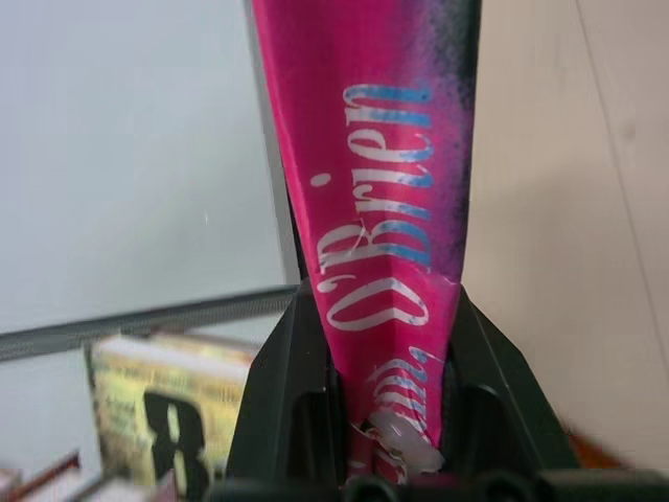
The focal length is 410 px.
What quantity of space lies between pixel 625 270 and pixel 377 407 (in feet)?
0.820

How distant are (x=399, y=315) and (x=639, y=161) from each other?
0.816ft

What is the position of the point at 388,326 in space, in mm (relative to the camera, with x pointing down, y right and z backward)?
(11, 8, -62)

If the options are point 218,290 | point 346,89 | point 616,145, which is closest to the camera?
point 346,89

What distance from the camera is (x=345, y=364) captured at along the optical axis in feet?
0.209

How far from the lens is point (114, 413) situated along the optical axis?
28.4 centimetres

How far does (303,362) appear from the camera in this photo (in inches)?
2.52

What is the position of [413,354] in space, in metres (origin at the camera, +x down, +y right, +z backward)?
(0.016, 0.012, -0.063)

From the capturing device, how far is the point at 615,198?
25.1 cm

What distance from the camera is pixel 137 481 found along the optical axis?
0.279m

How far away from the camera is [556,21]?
276 mm

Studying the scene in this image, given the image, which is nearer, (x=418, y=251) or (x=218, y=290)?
(x=418, y=251)

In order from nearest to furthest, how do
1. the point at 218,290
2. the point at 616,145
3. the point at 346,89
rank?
the point at 346,89 → the point at 616,145 → the point at 218,290

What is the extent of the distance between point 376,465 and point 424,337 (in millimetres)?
27

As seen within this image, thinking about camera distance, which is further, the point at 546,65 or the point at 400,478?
the point at 546,65

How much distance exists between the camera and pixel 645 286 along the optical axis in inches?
9.41

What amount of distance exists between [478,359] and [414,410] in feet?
0.046

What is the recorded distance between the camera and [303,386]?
0.197ft

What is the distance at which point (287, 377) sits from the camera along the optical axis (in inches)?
2.43

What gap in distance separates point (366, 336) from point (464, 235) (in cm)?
2.1

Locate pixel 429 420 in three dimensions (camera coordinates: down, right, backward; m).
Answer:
(0.028, 0.016, -0.067)

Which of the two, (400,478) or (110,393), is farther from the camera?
(110,393)
